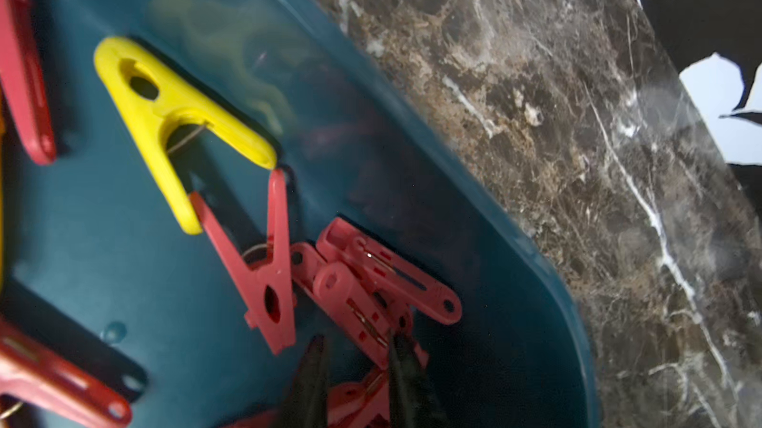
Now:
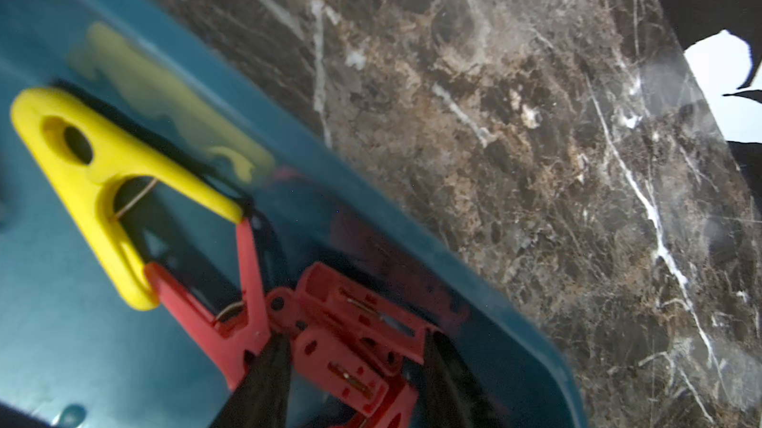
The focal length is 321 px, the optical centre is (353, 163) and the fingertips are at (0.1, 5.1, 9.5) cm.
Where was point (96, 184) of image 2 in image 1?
[160, 116]
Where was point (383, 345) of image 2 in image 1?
[394, 301]
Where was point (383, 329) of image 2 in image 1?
[397, 281]
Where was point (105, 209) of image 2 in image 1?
[162, 142]
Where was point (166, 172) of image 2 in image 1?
[215, 115]
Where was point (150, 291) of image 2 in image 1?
[196, 218]
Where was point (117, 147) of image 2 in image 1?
[178, 89]
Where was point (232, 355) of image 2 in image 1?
[255, 288]
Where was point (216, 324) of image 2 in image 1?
[243, 259]
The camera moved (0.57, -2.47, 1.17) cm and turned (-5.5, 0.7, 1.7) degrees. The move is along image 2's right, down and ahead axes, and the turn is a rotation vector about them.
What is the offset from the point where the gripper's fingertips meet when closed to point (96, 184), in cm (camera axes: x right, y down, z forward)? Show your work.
Match in image 1: (160, 116)
Lens distortion: small
Without the rotation = (160, 116) rotated by (5.5, -0.7, -1.7) degrees = (149, 90)
Parallax in y = 90 − 184 = -94 px
Pixels from centre = 90 − 163 = -73 px
Depth = (focal length × move down − pixels from centre × move ahead) / parallax = (321 × (-2.47) − (-73) × 1.17) / (-94) = (-792.87 − (-85.41)) / (-94) = -707.46 / (-94) = 7.5 cm
Right of the camera = (x − centre x) × depth / focal length = (96 − 353) × 7.5 / 321 = -6.0 cm
Down from the camera = (y − centre y) × depth / focal length = (184 − 163) × 7.5 / 321 = 0.5 cm
Offset = (right, down, depth) − fingertips = (-6.0, 0.5, 7.5) − (0.1, 5.1, 9.5) = (-6.1, -4.6, -2.0) cm
Between the fingers? no
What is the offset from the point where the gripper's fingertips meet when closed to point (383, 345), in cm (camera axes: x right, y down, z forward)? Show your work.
Match in image 1: (394, 301)
Lens distortion: small
Without the rotation = (394, 301) rotated by (5.5, -0.7, -1.7) degrees = (392, 265)
Parallax in y = 265 − 345 = -80 px
Pixels from centre = 265 − 163 = 102 px
Depth = (focal length × move down − pixels from centre × move ahead) / parallax = (321 × (-2.47) − 102 × 1.17) / (-80) = (-792.87 − 119.34) / (-80) = -912.21 / (-80) = 11.4 cm
Right of the camera ≈ 1.1 cm
Down from the camera ≈ 6.0 cm
Offset = (right, down, depth) − fingertips = (1.1, 6.0, 11.4) − (0.1, 5.1, 9.5) = (1.0, 0.9, 1.9) cm
Between the fingers? maybe
